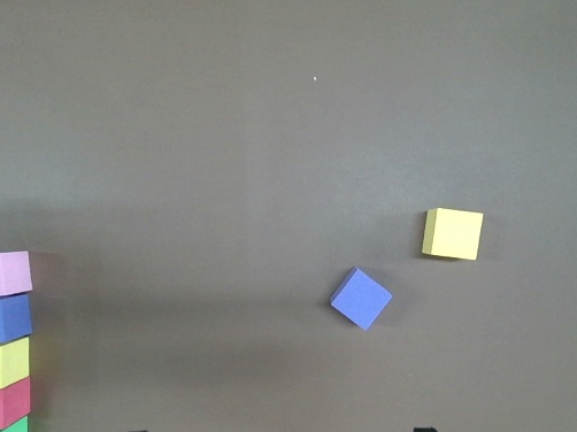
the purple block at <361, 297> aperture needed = 6.6 cm.
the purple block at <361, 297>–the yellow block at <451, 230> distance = 14.6 cm.
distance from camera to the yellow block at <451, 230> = 58.2 cm.
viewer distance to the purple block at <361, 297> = 59.5 cm.
